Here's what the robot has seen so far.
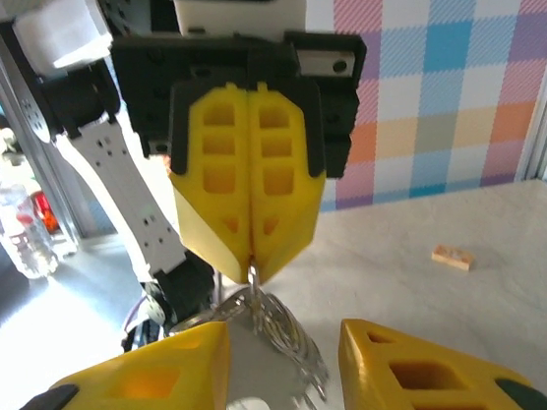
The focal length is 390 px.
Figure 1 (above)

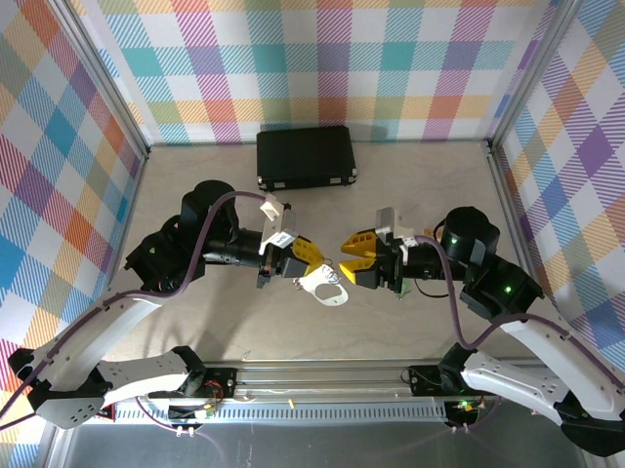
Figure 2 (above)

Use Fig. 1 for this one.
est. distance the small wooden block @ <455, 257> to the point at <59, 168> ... 0.73 m.
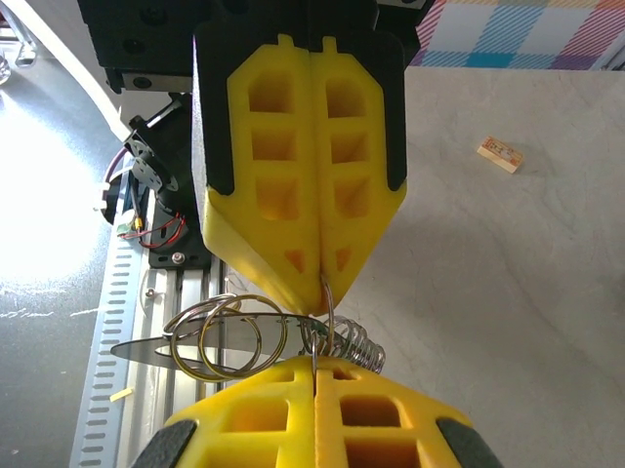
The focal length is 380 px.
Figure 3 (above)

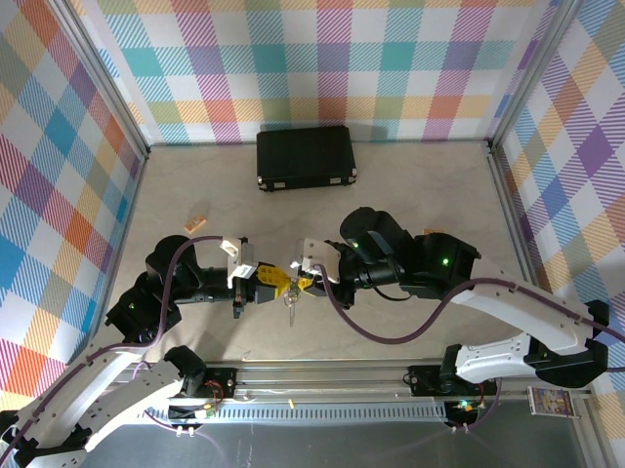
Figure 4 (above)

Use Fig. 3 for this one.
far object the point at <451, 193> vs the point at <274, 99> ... The point at <451, 193>.
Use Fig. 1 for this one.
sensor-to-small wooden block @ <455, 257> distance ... 0.65 m.
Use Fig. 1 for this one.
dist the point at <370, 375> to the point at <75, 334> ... 0.65 m.
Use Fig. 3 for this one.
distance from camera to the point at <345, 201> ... 0.10 m.
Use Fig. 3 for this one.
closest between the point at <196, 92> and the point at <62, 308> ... The point at <196, 92>.
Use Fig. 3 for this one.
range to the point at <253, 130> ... 0.09 m.
